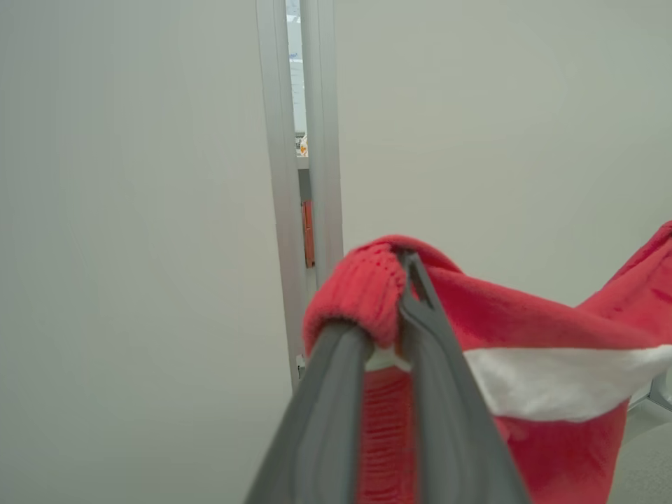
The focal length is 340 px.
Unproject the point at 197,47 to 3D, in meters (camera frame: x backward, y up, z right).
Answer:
(-0.350, 0.207, -0.141)

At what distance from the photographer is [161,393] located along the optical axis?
41.9 centimetres

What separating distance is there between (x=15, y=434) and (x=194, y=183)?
32.5 cm

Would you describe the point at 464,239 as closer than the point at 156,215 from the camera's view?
No

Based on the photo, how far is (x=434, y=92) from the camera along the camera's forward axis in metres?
0.446

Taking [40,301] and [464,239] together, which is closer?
[40,301]

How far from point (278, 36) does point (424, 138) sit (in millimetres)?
218

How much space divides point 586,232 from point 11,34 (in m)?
0.840

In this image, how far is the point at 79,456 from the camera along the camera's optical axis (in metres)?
0.405

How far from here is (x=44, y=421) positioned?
0.386 meters

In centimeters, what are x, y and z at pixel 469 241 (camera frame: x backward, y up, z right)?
(-51.5, 1.7, 20.8)

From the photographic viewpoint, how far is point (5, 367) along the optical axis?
36.3 centimetres

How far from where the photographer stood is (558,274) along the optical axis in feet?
1.969

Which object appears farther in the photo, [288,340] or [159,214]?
[288,340]

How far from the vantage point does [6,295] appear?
1.146 feet

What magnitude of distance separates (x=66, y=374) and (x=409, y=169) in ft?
1.515

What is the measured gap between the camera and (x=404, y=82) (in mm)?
429
